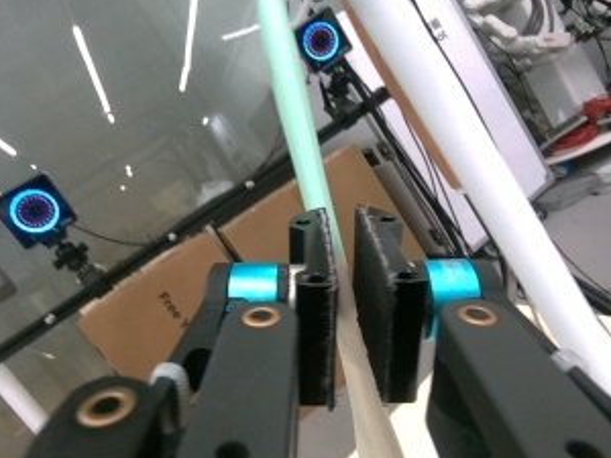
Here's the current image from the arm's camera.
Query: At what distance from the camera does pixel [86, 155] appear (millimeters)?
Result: 2572 mm from the camera.
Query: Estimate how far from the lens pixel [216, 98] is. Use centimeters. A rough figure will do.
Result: Close to 283 cm.
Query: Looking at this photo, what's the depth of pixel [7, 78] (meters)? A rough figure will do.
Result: 2.43 m.
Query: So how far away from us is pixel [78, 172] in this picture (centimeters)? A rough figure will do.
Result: 255 cm or so.
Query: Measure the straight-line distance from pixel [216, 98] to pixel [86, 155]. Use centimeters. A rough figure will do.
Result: That's roughly 87 cm.
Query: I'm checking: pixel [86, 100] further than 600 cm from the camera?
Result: No
